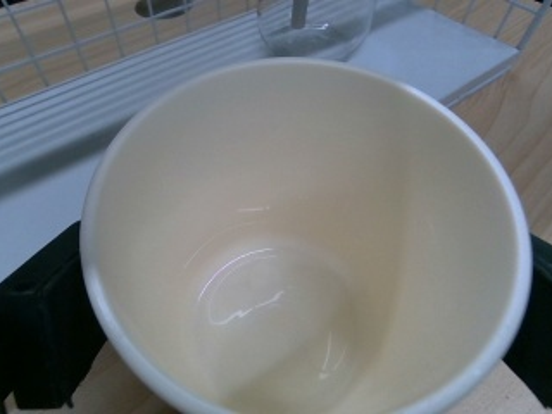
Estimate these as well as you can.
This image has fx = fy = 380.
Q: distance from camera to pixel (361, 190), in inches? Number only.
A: 4.4
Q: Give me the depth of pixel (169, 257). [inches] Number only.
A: 4.0
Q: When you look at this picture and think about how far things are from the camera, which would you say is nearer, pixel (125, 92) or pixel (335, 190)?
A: pixel (335, 190)
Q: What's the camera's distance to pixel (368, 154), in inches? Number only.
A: 4.0
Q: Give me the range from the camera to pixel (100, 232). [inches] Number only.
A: 2.7
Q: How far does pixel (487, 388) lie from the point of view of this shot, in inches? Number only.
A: 5.8
